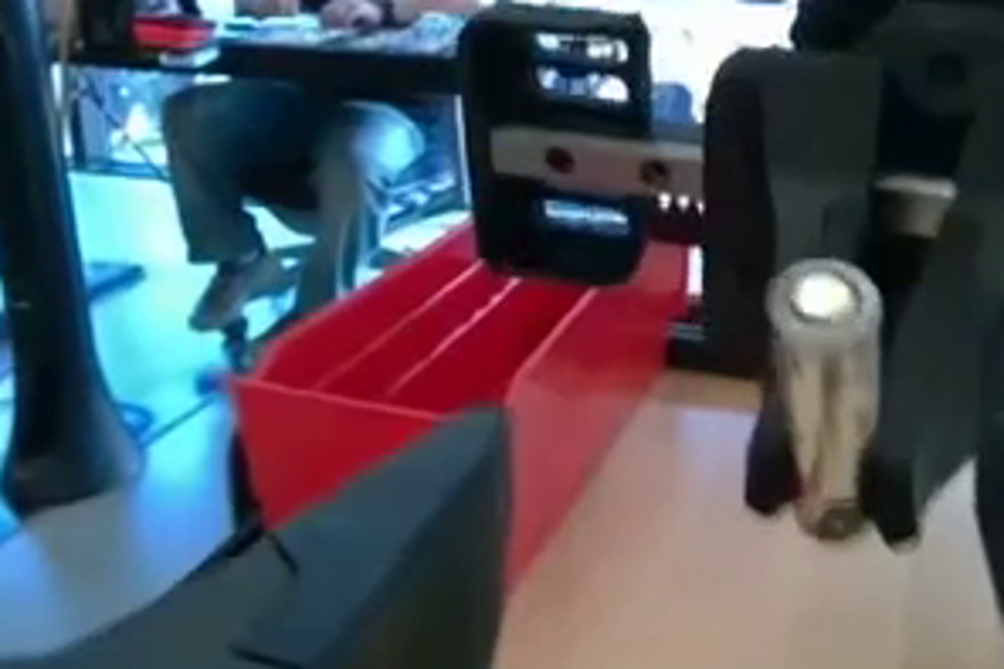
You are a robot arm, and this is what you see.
The longest side of the silvery battery is approximately 1.3 inches.
Taking depth into account, the silvery battery at (822, 297) and the bin at (452, 341) are 16.3 inches apart.
The silvery battery measures 0.5 inches across.
